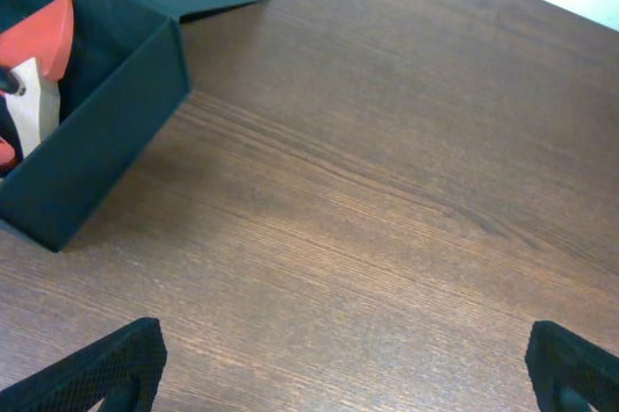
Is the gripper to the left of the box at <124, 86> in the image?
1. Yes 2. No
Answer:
2
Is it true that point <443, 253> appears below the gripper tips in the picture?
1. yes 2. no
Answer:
2
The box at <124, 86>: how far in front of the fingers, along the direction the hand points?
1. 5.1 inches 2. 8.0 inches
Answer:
2
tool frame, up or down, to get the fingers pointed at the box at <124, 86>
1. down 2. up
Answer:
2
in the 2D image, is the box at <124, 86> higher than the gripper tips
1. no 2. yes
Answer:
2
